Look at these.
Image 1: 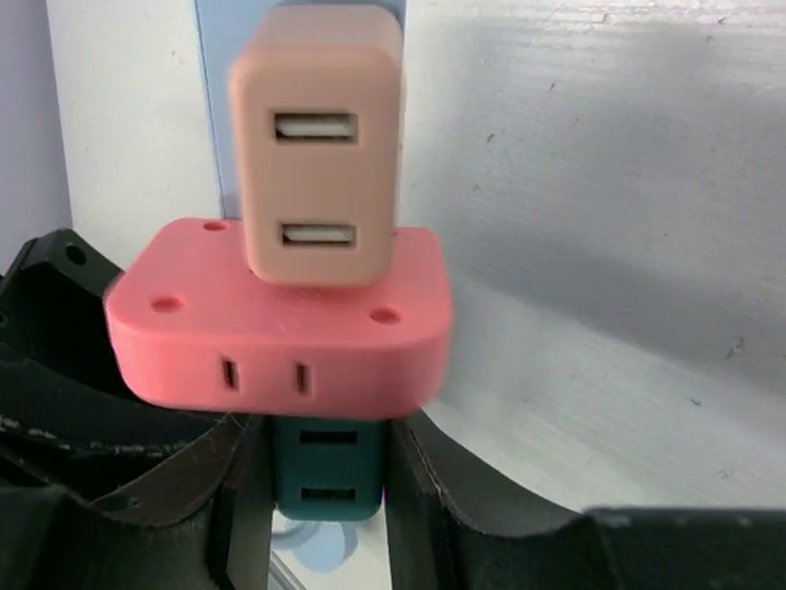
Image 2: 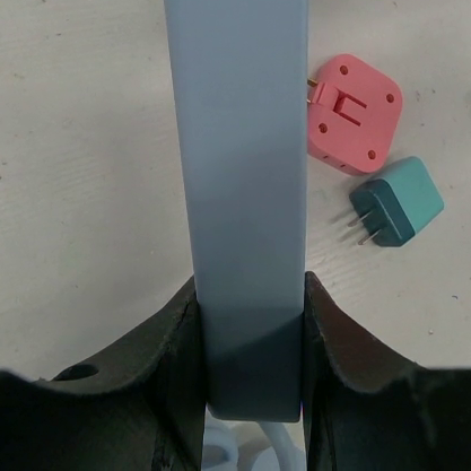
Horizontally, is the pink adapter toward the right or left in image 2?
right

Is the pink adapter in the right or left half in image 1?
left

